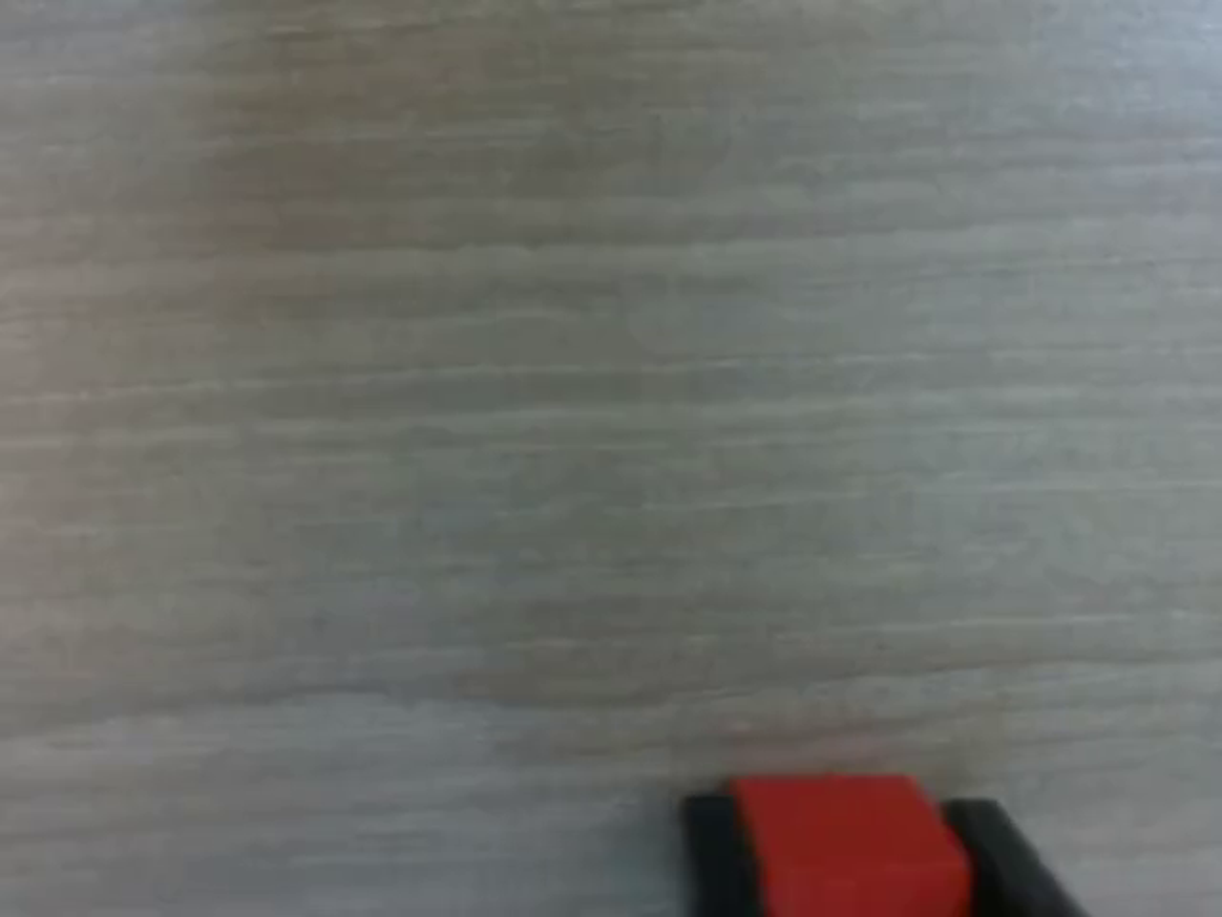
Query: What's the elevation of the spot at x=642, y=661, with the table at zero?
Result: 0.0 centimetres
